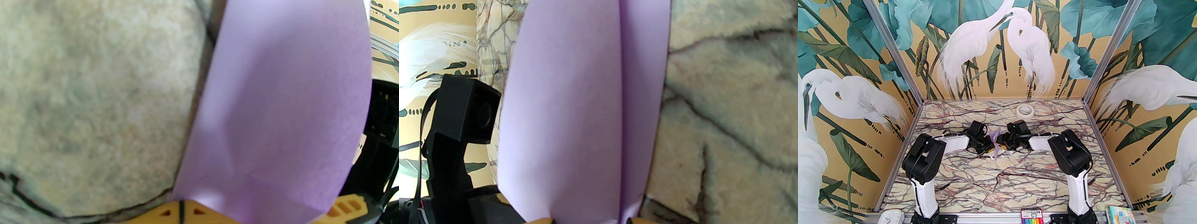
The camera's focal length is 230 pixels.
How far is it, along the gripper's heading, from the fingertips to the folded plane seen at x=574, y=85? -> 1.5 cm
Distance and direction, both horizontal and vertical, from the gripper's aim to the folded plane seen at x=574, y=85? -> 0.9 cm to the left and 5.3 cm up
